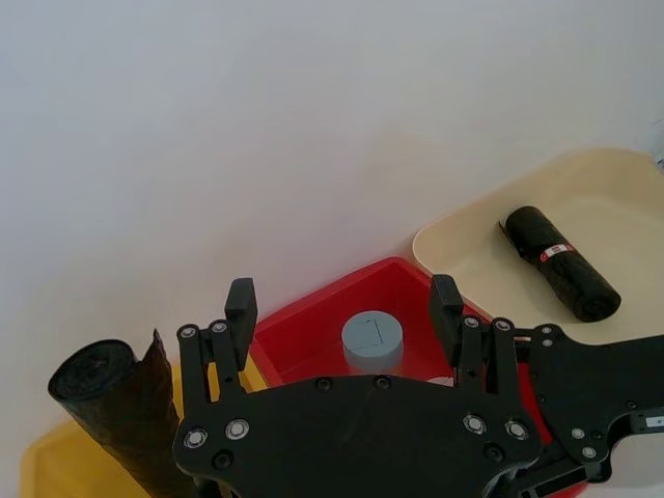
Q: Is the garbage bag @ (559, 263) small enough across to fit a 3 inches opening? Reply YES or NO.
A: YES
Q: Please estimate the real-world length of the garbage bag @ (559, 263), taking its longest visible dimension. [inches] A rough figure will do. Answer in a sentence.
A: The physical length of the garbage bag @ (559, 263) comes to roughly 6 inches.
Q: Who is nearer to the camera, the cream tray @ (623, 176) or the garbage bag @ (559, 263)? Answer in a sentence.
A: When the cream tray @ (623, 176) and the garbage bag @ (559, 263) are compared by distance to the camera, the closer is the garbage bag.
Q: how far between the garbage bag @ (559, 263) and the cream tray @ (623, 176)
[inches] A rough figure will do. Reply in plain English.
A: Straight-line distance, the garbage bag @ (559, 263) to the cream tray @ (623, 176): 8 inches.
